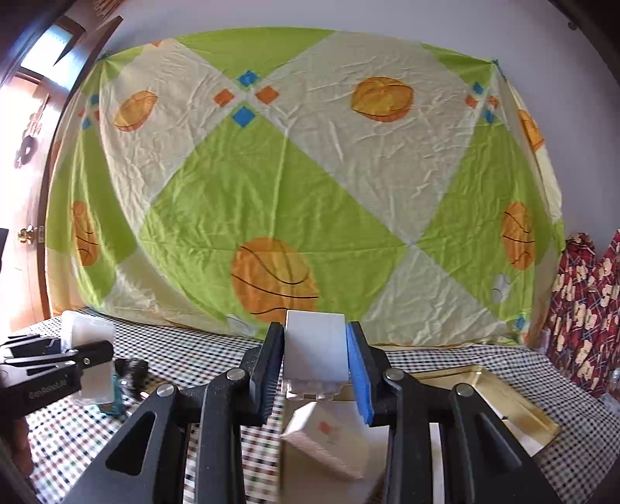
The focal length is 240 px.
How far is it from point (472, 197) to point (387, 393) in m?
0.480

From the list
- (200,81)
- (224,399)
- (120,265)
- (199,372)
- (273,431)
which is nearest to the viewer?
(224,399)

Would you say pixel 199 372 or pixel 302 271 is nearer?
pixel 199 372

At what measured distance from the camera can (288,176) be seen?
1.270 feet

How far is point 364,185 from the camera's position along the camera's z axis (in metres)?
0.392

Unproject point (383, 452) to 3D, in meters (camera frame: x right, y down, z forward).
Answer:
(0.074, 0.194, 0.186)

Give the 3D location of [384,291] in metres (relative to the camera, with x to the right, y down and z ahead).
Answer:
(0.129, 0.044, 0.412)

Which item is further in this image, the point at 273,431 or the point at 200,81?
the point at 200,81

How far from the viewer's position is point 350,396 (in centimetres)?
27.2

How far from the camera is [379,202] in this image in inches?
15.56

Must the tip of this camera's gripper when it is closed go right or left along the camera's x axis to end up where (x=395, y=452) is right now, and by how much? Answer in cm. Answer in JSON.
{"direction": "right", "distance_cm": 2.1}

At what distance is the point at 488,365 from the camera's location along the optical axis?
339 mm

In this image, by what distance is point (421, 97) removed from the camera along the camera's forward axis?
375 millimetres

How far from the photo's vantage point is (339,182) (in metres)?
0.390

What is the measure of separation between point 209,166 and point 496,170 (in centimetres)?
60.7

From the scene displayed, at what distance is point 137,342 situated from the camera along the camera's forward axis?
357 mm

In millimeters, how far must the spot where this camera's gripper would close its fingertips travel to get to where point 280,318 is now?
296

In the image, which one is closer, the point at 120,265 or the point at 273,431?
the point at 273,431

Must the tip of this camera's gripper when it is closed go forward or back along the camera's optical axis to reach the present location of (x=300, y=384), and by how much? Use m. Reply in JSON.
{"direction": "back", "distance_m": 0.028}

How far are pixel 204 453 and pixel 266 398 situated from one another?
35 mm

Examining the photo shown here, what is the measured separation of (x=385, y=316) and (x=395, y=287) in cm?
5.7

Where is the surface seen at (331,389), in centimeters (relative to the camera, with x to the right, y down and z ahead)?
(0.9, 5.9, 10.3)

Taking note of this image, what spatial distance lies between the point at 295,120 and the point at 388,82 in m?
0.225

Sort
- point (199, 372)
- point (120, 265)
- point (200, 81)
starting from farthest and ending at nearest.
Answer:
1. point (120, 265)
2. point (200, 81)
3. point (199, 372)

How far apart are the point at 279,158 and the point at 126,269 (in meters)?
0.408

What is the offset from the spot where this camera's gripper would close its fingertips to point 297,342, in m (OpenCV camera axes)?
(-0.008, 0.000, -0.019)

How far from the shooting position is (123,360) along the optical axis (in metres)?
0.239
